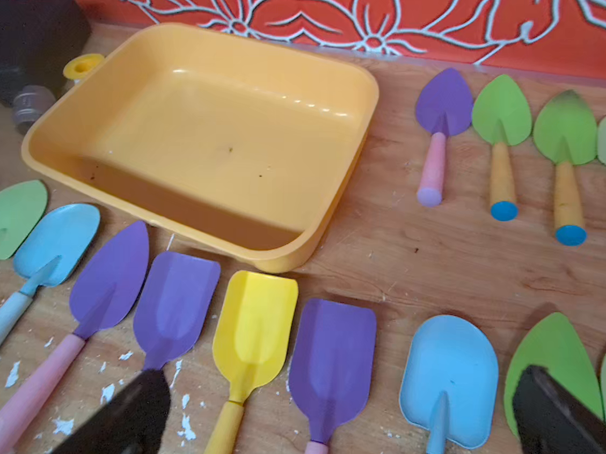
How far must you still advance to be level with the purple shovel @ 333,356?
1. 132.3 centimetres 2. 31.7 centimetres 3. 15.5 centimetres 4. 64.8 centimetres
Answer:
3
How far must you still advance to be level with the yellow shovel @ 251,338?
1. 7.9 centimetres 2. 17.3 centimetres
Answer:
2
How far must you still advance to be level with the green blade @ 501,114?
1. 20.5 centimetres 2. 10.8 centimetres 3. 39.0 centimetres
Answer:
3
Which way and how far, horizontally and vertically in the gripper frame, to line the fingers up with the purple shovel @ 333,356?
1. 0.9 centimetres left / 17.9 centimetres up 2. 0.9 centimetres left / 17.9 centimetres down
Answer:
2
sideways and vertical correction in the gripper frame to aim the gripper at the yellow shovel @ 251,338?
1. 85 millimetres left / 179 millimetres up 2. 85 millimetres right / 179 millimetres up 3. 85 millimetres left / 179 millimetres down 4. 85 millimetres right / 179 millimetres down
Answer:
3
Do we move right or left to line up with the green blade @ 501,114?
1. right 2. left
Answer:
1
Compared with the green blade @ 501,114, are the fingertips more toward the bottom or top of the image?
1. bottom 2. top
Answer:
1
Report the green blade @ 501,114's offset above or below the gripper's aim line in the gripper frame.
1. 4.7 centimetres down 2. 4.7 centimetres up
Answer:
1
